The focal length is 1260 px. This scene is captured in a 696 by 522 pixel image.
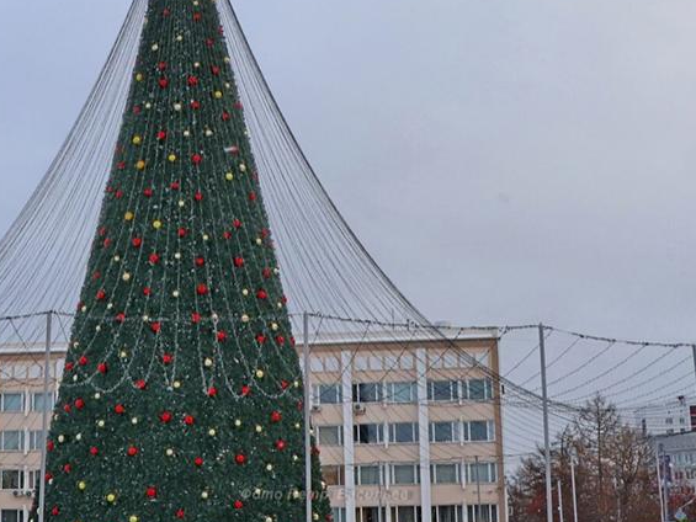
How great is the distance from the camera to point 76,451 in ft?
94.0

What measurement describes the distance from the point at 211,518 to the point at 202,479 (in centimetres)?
87

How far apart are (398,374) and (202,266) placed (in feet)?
172

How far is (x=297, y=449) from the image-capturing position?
2987cm

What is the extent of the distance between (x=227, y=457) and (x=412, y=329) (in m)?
5.33

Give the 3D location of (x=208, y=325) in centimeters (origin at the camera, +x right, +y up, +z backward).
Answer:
(-319, -149, -2898)

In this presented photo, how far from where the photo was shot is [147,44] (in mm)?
31331

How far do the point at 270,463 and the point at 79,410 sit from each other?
456 cm

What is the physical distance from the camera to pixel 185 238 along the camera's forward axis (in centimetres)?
2950

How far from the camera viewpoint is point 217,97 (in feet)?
102

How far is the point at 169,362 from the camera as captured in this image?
28709mm

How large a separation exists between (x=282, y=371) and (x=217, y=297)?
2356 mm

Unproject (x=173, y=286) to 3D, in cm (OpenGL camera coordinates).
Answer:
(-404, -59, -2908)

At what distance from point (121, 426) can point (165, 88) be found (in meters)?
8.41

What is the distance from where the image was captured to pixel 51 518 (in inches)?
1141

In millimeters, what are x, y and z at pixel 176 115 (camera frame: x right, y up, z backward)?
(-4161, 3555, -30490)

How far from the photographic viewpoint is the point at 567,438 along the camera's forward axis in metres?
75.1

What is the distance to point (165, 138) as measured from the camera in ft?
99.3
